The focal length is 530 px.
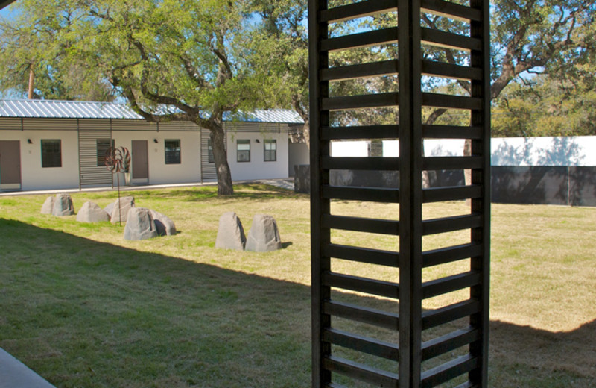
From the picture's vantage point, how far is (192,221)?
1398 cm

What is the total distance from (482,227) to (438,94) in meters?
0.51

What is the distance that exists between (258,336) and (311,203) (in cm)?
344

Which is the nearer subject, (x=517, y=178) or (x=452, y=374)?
(x=452, y=374)

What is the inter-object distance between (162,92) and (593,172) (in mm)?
14318

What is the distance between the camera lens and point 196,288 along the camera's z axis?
7.27 m

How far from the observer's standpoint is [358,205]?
18.9 metres

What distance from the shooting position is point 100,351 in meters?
4.59

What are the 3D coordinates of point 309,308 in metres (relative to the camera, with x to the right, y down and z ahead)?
(0.13, 1.33, 6.20)

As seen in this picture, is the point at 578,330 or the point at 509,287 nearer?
the point at 578,330

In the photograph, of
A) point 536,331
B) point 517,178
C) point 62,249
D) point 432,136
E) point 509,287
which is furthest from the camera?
point 517,178

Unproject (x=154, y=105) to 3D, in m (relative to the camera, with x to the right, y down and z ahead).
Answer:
(-5.31, -3.27, 19.75)

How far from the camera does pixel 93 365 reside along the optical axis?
4.24 metres

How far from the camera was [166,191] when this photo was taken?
22703mm

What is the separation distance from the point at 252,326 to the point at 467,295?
291cm

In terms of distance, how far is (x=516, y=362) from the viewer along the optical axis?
4.52m

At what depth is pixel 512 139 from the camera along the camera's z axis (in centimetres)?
2219

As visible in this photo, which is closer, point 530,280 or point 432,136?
point 432,136

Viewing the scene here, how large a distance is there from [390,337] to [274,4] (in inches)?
733

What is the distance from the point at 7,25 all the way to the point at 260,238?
43.2 ft

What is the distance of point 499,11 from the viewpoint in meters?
16.7

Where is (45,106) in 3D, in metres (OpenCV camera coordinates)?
(-11.04, -3.83, 23.34)

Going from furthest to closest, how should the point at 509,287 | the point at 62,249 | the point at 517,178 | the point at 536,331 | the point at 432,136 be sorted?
1. the point at 517,178
2. the point at 62,249
3. the point at 509,287
4. the point at 536,331
5. the point at 432,136
